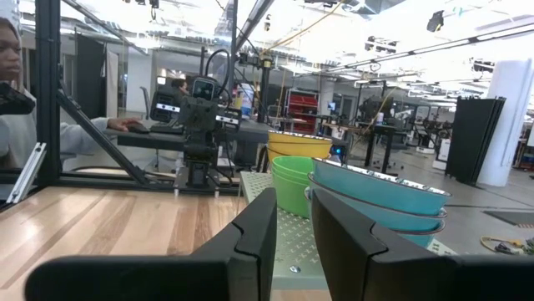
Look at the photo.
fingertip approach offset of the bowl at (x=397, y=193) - 0.089m
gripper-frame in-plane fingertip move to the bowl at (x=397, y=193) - right 0.090m, down 0.047m
